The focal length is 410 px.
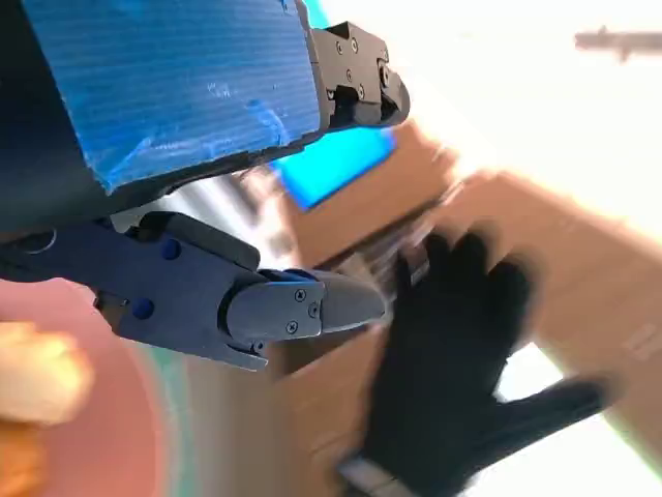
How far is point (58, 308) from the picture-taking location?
276 mm

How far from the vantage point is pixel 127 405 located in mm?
303

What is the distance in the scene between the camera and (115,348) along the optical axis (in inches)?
11.87
